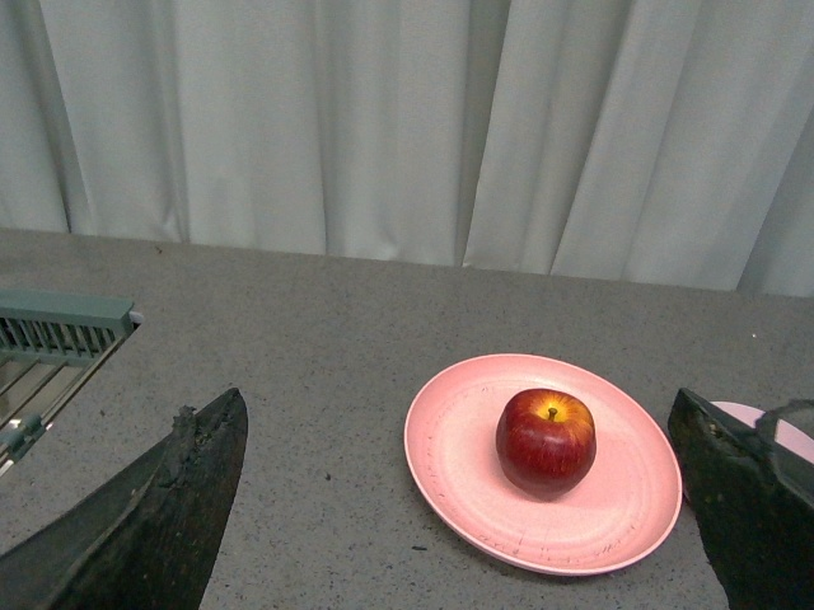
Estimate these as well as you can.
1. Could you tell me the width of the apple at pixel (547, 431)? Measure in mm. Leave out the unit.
74
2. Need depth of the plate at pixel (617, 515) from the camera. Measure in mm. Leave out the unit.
400
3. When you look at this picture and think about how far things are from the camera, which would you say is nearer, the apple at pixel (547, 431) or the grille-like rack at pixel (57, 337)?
apple
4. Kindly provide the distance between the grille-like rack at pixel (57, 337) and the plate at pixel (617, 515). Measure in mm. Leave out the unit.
641
